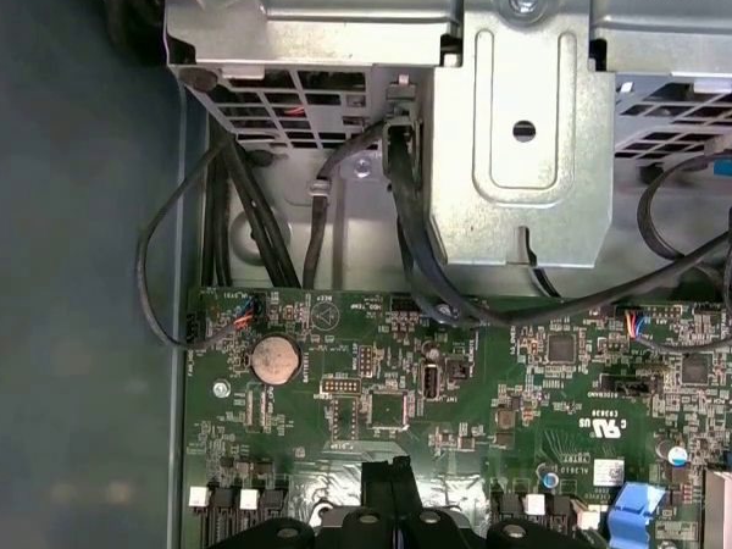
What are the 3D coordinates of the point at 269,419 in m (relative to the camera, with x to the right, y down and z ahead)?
(-0.042, 0.063, 0.208)

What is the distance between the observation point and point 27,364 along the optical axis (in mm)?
116

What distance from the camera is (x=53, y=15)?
0.12 m

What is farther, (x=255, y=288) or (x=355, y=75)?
(x=255, y=288)

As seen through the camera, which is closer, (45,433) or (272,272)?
(45,433)

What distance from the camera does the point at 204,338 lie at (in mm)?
208

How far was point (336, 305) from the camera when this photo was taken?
0.21m

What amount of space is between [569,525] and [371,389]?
97mm

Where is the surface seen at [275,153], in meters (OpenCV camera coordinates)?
(-0.042, -0.056, 0.224)

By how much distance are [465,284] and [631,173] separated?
9.3 centimetres

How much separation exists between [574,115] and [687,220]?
0.442 ft

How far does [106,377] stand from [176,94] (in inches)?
4.51

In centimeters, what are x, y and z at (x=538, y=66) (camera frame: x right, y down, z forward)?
(4.6, -5.5, 12.8)

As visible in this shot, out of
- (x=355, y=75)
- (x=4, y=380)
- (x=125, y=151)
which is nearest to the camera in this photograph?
(x=4, y=380)

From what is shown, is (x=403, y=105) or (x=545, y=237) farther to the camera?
(x=403, y=105)

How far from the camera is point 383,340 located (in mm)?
209

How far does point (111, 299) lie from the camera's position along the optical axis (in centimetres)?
15.4

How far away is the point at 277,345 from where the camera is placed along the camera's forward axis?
20.3cm

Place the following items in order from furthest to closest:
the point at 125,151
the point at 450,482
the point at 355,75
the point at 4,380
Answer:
the point at 450,482 > the point at 125,151 > the point at 355,75 > the point at 4,380

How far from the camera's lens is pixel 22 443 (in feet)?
0.38

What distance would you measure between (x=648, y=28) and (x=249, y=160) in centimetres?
16.0

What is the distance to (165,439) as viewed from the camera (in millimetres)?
197

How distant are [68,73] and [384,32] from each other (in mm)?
87
